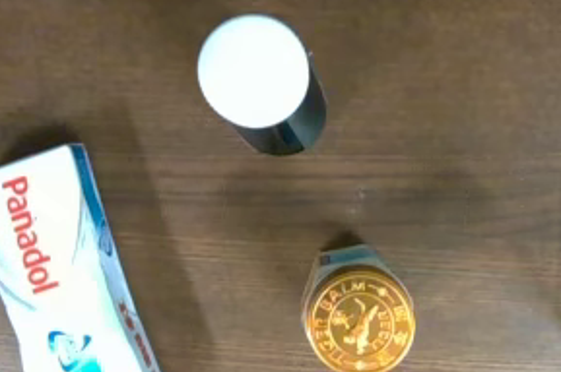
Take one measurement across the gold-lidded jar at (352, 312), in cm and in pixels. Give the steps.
Actual size: about 3.9 cm
Edge pixels: (303, 323), (410, 301)
Size in pixels = sqrt((410 - 303)^2 + (323 - 301)^2) = 109 px
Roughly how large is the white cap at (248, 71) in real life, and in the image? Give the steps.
Actual size: about 3.0 cm
Edge pixels: (198, 71), (309, 71)
Size in pixels = 309 - 198 = 111 px
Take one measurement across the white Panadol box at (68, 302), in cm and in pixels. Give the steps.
Actual size: about 4.5 cm
Edge pixels: (13, 321), (125, 283)
Size in pixels = sqrt((125 - 13)^2 + (321 - 283)^2) = 118 px
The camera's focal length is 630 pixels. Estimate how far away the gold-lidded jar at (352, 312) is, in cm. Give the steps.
Depth = focal length * actual size / size in pixels = 630 * 3.9 / 109 = 22.5 cm
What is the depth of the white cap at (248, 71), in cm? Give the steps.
Depth = focal length * actual size / size in pixels = 630 * 3.0 / 111 = 17.0 cm
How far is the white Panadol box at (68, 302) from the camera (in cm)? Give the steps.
Depth = focal length * actual size / size in pixels = 630 * 4.5 / 118 = 24.0 cm
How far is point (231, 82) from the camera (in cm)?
17.1
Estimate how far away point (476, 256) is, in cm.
27.6
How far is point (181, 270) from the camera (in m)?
0.280
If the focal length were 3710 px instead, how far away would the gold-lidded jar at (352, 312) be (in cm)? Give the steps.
Depth = focal length * actual size / size in pixels = 3710 * 3.9 / 109 = 132.7 cm
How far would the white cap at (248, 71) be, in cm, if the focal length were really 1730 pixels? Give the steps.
Depth = focal length * actual size / size in pixels = 1730 * 3.0 / 111 = 46.8 cm
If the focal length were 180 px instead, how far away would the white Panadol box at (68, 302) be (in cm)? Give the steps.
Depth = focal length * actual size / size in pixels = 180 * 4.5 / 118 = 6.9 cm
